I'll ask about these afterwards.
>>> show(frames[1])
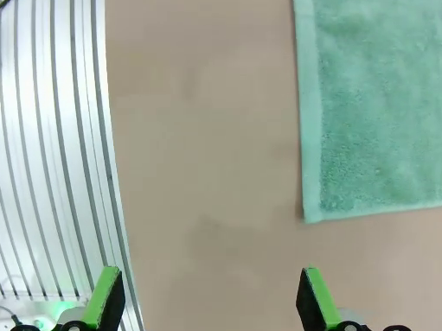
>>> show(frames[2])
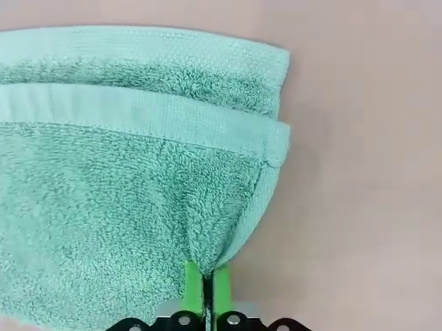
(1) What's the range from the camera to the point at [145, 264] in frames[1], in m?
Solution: About 0.270 meters from the camera.
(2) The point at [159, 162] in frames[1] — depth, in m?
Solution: The depth is 0.256 meters.
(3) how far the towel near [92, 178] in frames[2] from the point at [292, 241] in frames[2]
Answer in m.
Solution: About 0.106 meters, straight-line.
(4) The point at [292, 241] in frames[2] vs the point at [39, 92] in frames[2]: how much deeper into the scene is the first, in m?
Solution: Estimated 0.033 meters.
